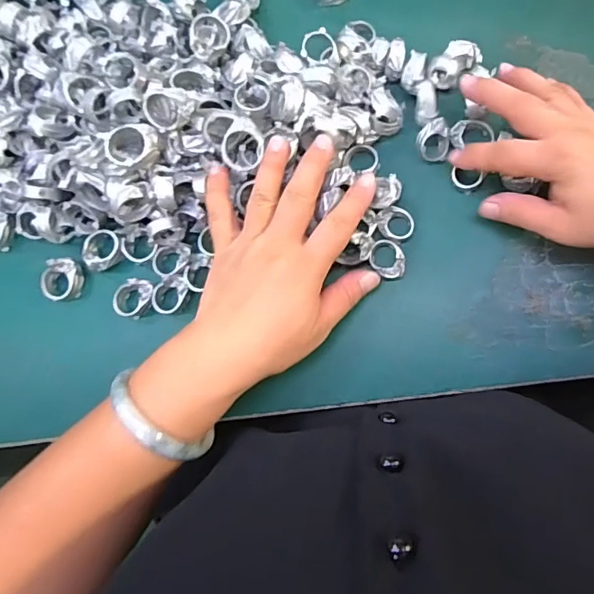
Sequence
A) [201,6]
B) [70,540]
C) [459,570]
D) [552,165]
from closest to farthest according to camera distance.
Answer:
1. [459,570]
2. [552,165]
3. [70,540]
4. [201,6]

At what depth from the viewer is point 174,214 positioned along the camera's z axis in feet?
1.149

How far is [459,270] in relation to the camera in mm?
322

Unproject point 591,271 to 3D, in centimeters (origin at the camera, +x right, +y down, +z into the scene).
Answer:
(20.7, -1.7, 29.4)

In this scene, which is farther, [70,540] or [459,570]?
[70,540]

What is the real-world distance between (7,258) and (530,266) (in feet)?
1.261

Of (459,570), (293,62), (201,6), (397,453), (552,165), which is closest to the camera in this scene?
(459,570)

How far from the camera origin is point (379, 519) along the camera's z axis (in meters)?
0.182

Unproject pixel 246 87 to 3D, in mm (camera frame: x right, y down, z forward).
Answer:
(-31, -143, 321)

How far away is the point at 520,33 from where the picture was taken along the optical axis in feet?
1.061

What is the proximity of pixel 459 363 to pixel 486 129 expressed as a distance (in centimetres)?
17.0

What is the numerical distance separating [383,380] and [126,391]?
0.157 m

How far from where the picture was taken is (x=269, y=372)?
11.77 inches

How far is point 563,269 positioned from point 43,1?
1.461ft

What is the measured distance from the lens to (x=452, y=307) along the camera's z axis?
32.0 cm

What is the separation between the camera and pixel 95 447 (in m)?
0.293

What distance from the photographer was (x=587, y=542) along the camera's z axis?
16.6 cm

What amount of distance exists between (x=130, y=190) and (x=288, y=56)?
13.9 cm

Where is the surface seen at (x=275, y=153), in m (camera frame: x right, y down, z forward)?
(-0.010, -0.091, 0.298)

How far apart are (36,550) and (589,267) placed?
359 mm

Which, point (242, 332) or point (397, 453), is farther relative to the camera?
point (242, 332)

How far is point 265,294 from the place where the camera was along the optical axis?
0.286 meters
